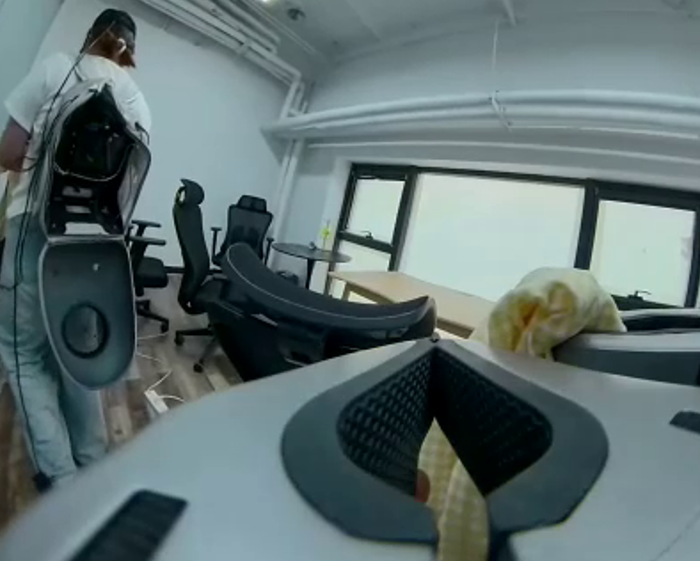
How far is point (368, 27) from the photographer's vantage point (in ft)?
7.536

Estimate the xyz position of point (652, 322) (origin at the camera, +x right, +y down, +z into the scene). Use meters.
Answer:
(0.170, 0.038, 0.097)

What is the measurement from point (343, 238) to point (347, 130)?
1.382m

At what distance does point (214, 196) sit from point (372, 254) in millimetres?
2191

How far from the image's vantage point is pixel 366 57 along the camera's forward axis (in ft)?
9.014

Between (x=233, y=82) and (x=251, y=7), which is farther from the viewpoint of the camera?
(x=233, y=82)

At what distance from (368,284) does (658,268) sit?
2.255 meters

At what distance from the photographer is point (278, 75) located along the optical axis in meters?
3.074

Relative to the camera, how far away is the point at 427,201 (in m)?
2.686

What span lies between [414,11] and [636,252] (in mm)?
3285

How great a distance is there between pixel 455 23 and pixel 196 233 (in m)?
3.125

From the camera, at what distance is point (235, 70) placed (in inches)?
114.14

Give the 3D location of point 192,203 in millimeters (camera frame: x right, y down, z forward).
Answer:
(-1145, -491, 1856)

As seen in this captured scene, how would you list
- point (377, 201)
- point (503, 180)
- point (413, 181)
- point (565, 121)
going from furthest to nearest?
point (377, 201) > point (413, 181) > point (503, 180) > point (565, 121)

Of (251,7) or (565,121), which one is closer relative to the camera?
(565,121)

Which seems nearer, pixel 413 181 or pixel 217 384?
pixel 217 384

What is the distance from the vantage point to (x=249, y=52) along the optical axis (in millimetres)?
2639

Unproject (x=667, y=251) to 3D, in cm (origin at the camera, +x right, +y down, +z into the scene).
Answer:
(233.3, -5.7, 113.4)

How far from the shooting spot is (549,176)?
1.757m

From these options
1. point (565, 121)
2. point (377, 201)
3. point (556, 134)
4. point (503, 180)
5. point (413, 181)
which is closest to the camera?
point (565, 121)

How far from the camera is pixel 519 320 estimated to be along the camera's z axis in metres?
0.098

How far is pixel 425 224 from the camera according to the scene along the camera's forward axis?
8.888 ft

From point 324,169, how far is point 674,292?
155.33 inches
